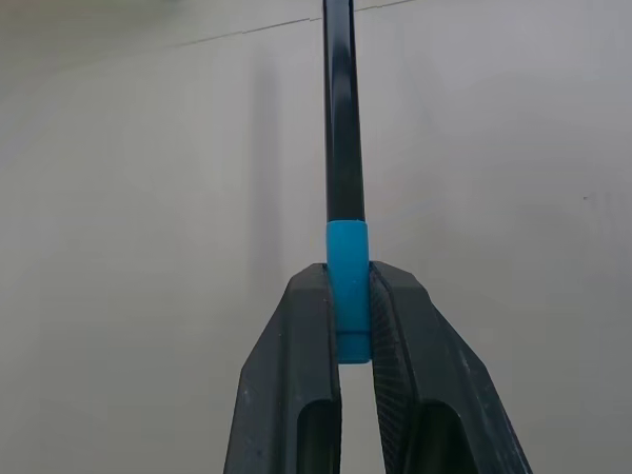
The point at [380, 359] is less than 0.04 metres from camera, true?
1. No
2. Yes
1
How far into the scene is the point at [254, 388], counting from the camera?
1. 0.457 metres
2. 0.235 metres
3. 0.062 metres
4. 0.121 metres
3
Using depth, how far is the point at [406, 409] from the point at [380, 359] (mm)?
17 millimetres
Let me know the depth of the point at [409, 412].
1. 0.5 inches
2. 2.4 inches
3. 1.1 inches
2
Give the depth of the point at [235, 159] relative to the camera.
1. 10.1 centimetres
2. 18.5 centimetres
2
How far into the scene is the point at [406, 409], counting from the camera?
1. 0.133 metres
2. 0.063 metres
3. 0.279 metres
2
